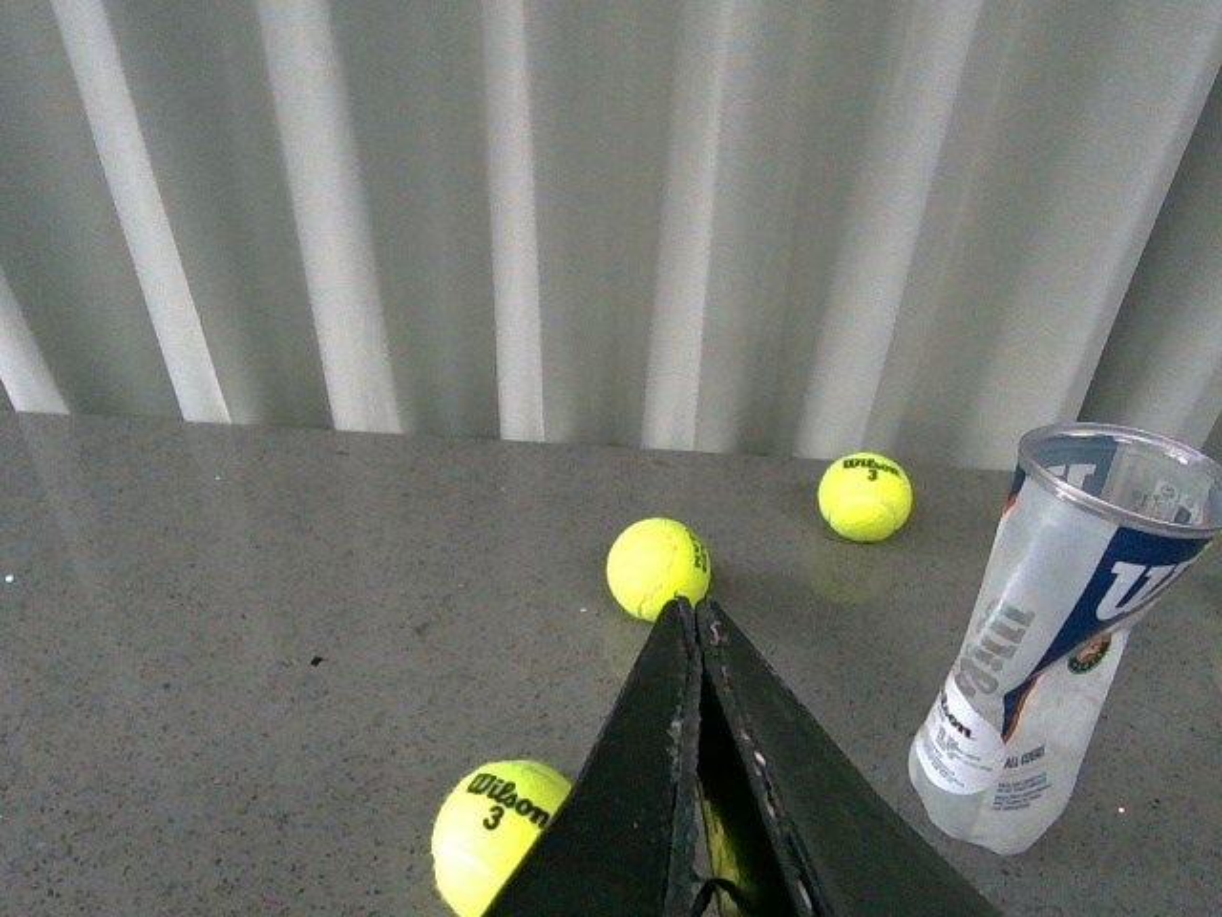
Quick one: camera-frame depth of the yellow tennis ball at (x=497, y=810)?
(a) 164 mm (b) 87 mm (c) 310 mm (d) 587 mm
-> (c)
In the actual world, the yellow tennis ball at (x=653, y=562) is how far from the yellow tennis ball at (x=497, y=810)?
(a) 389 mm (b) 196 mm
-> (b)
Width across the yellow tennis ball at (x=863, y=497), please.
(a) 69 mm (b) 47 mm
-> (a)
